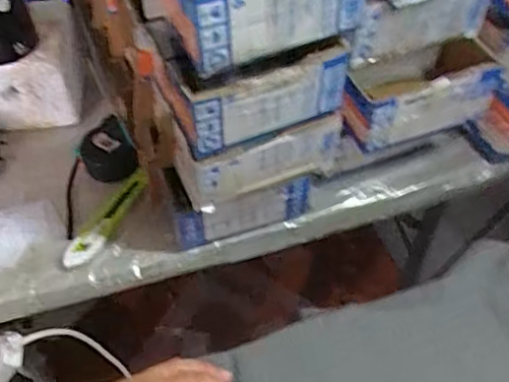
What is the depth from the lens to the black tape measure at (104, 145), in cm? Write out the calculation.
Edge pixels: (93, 128), (123, 181)
Real size parallel to the image plane ≈ 7.6 cm
Apparent size = √((123 − 93)² + (181 − 128)²) = 61 px
Focal length ≈ 570 px
Depth = focal length × real size ÷ apparent size = 570 × 7.6 ÷ 61 = 71.0 cm
